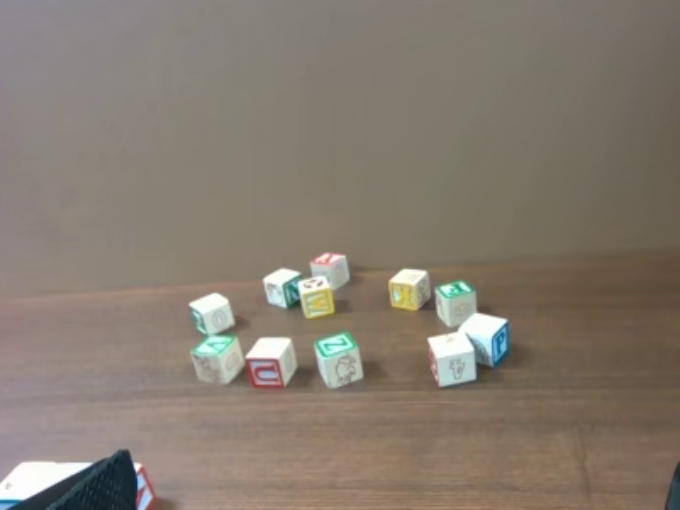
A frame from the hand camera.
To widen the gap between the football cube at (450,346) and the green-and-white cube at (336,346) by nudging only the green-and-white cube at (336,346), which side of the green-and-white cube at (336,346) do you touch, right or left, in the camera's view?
right
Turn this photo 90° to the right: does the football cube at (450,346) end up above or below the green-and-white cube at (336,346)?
below
